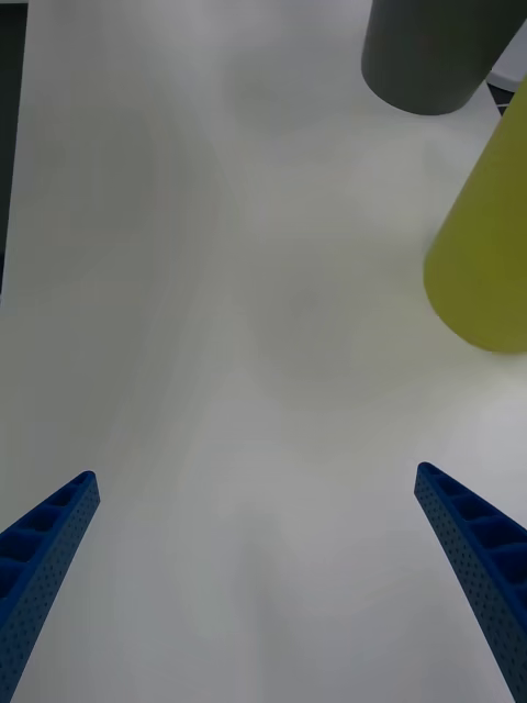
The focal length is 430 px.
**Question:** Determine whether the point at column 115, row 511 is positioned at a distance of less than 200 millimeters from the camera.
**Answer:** no

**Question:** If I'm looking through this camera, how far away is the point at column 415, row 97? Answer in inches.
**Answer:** About 21.2 inches from the camera.

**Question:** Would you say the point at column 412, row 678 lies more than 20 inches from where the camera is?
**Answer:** no

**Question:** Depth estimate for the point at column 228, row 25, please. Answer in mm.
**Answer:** Estimated at 599 millimeters.

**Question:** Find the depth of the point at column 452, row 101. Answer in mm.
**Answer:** Around 543 millimeters.

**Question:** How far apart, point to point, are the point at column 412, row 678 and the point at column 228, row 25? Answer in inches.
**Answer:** Looks like 30.6 inches.

